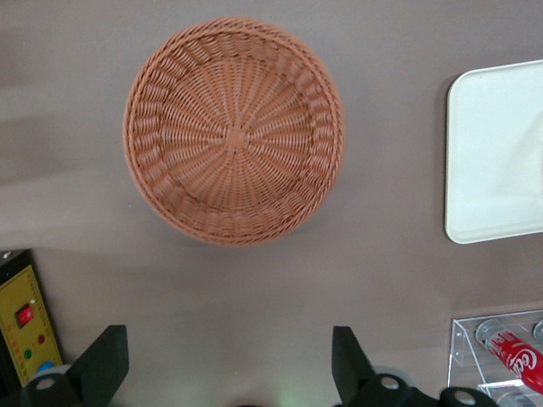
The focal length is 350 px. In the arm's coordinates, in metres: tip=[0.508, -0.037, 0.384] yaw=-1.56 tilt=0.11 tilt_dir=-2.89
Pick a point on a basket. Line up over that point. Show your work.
Basket: at (233, 129)
Going straight down, the gripper lands at: (242, 187)
Offset right in the picture ≈ -0.011 m
Offset up in the picture ≈ 0.084 m
Picture right, in the arm's axes = (cos(yaw), sin(yaw)) = (cos(-1.56), sin(-1.56)) = (0.011, -1.000)
Picture up, in the arm's axes = (-sin(yaw), cos(yaw)) = (1.000, 0.011)
Move = offset right * picture right + offset up * picture up = -0.011 * (0.011, -1.000) + 0.084 * (1.000, 0.011) = (0.084, 0.012) m
Target = tip + move = (0.508, -0.037) + (0.084, 0.012) = (0.592, -0.025) m
Length of the move = sqrt(0.084^2 + 0.012^2) = 0.085 m
Already lined up (within 0.02 m)? 0.085 >= 0.02, so no
